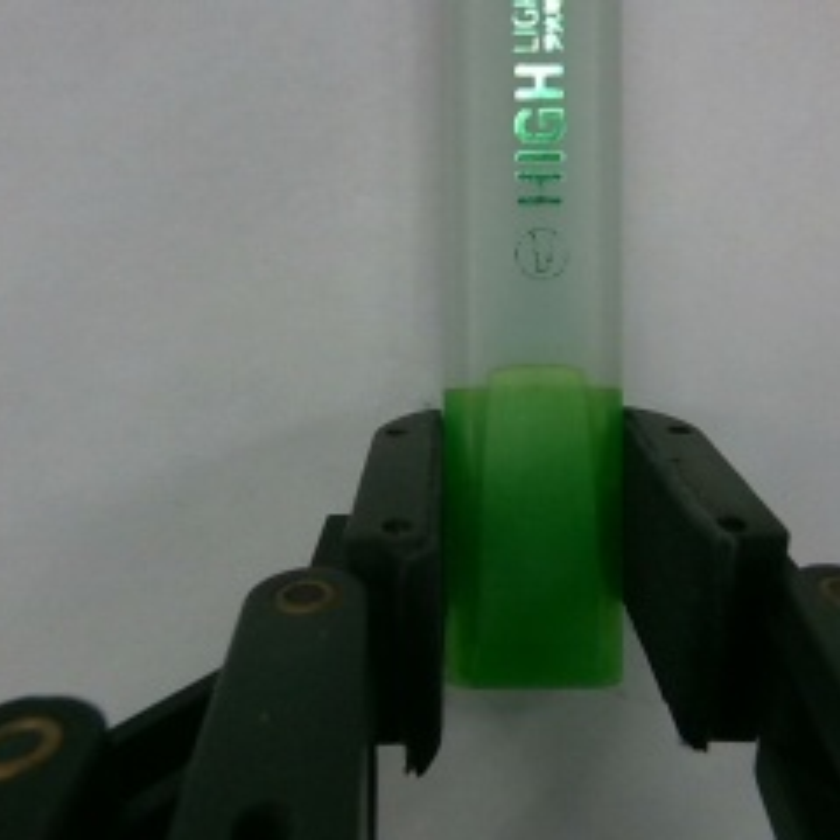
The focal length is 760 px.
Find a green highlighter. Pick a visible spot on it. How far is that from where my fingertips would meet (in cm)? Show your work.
Where the fingertips would meet: at (534, 471), depth: about 11.4 cm
Green highlighter: at (537, 376), depth: about 8.6 cm
Ahead = object depth - fingertip depth = 8.6 - 11.4 = -2.8 cm
Right of the fingertips: about -0.2 cm
Down from the fingertips: about -1.2 cm
Straight-line distance = sqrt(ahead^2 + right^2 + down^2) = sqrt((-2.8)^2 + (-0.2)^2 + (-1.2)^2) = 3.1 cm
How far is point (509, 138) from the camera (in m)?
0.087
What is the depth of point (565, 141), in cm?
8.7
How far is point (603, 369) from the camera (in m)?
0.089
